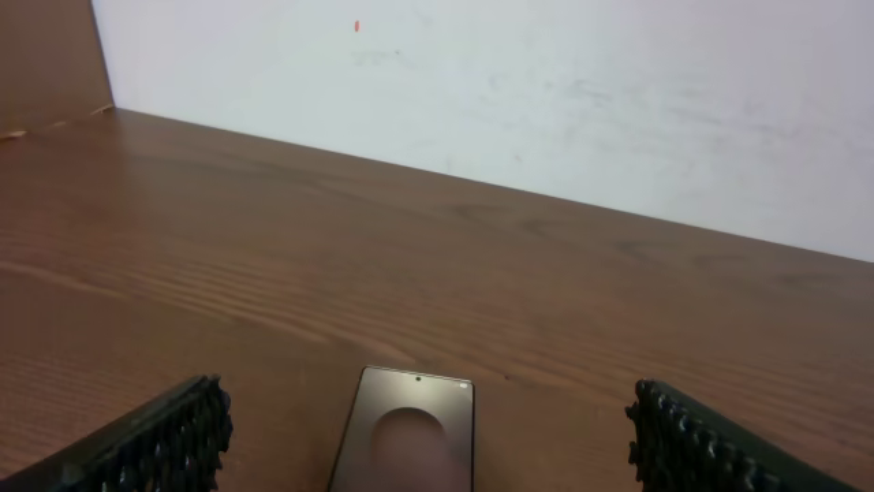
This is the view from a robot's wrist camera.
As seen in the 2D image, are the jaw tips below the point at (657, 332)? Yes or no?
Yes.
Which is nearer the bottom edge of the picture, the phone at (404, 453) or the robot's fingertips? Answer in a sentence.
The phone at (404, 453) is closer to the bottom edge than the robot's fingertips.
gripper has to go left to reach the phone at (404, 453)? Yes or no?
Yes
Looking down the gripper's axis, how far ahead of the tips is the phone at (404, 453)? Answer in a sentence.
The fingertips would come level with the phone at (404, 453) after a forward move of 4.3 inches.
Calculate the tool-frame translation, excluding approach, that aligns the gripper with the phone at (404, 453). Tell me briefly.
Shift 0.8 inches left and 5.9 inches down.
